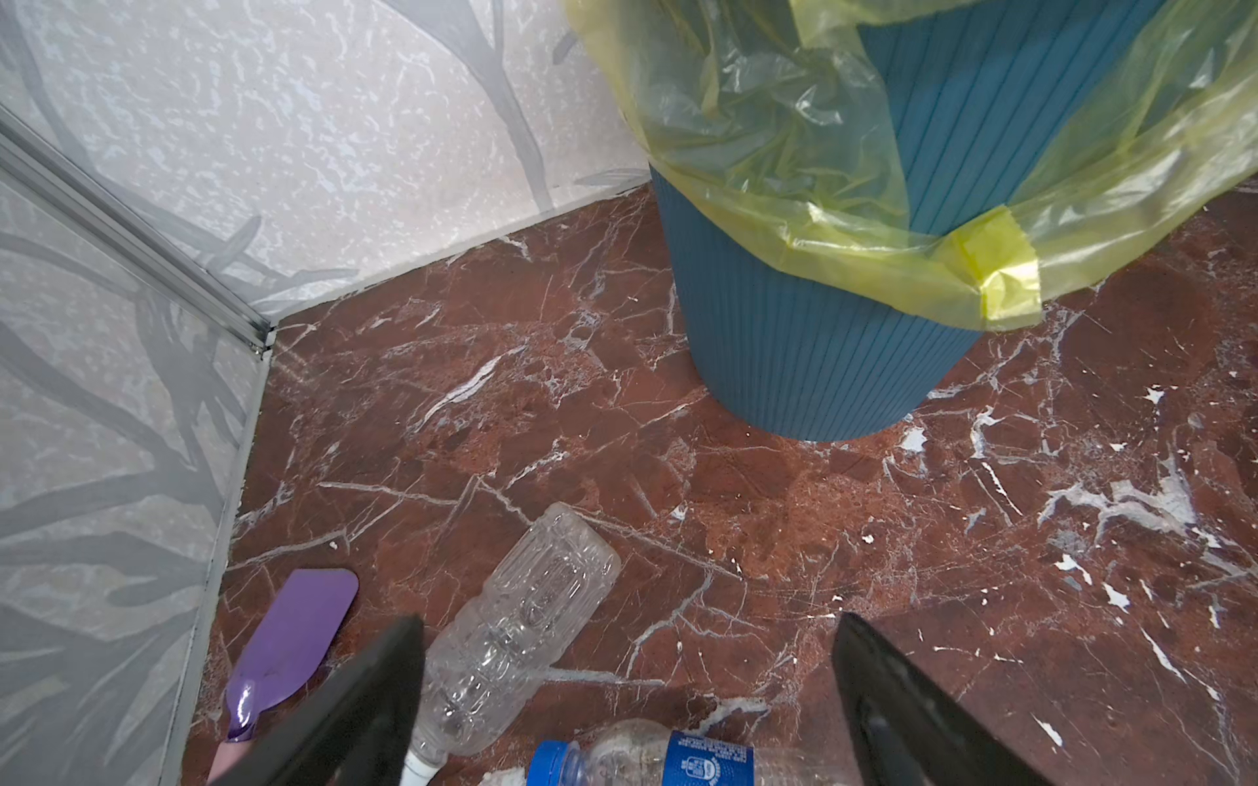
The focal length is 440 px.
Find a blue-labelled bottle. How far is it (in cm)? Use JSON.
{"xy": [681, 760], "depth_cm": 20.9}
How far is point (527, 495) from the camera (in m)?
0.345
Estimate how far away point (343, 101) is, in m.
0.412
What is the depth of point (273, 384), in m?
0.460
